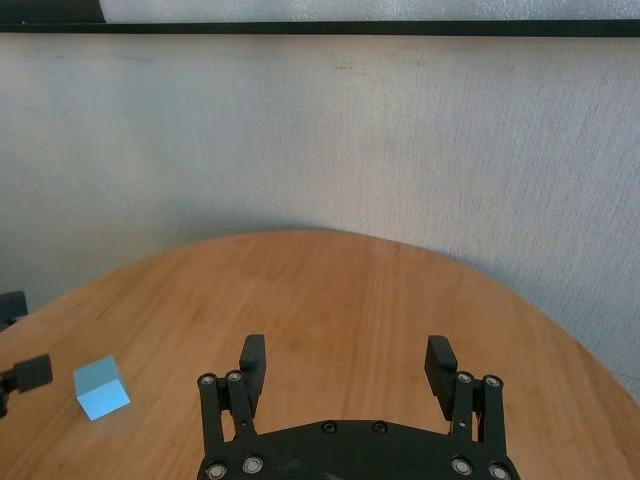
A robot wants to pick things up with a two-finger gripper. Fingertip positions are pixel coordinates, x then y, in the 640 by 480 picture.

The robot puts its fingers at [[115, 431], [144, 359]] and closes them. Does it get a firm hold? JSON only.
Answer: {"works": false, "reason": "slips"}

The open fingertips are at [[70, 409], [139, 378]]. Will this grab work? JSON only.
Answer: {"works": true}

